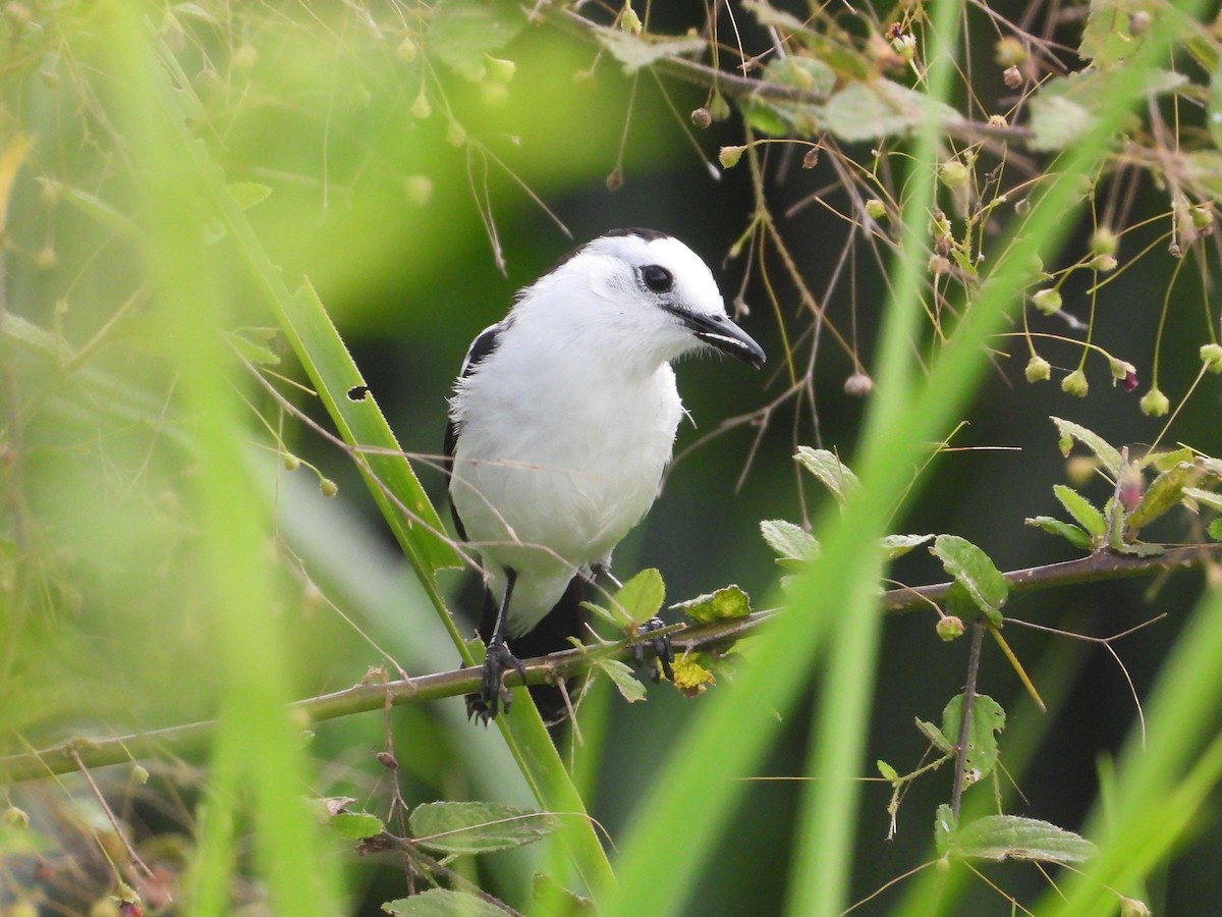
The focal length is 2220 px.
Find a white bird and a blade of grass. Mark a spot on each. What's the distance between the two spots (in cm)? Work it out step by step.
White bird: at (573, 430), depth ≈ 37.0 cm
Blade of grass: at (385, 477), depth ≈ 30.0 cm
Gap in the image plane ≈ 2.5 cm
Depth gap = 37.0 - 30.0 = 7.0 cm
Total distance = √(gap in the image plane² + depth gap²) = √(2.5² + 7.0²) = 7.4 cm
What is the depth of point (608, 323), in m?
0.37
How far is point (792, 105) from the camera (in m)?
0.23
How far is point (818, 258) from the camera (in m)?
0.48
